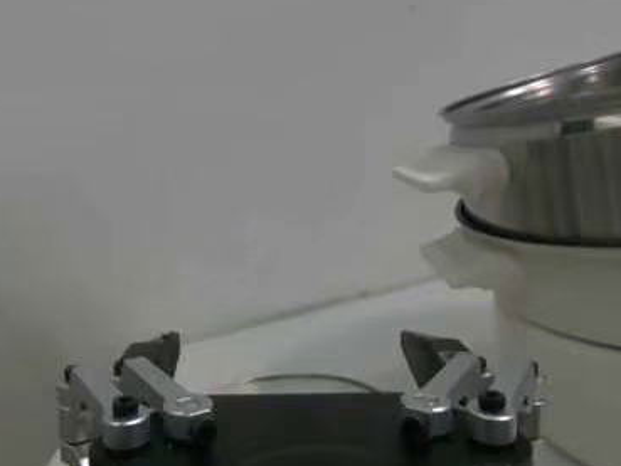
1. Do you think the spot at (606, 73) or the spot at (404, 74) is closer to the camera?
The spot at (606, 73)
2. Length of the straight line joining the spot at (261, 125) and the spot at (49, 12)?
284 mm
3. How far from the camera would you say the spot at (276, 231) is?
684 mm
4. 400 mm: is the spot at (10, 369) farther than that from the camera?
Yes
5. What's the camera depth reading for the spot at (261, 125)?
655 mm
6. What distance is there between the spot at (606, 73) and the spot at (10, 369)?
747 mm
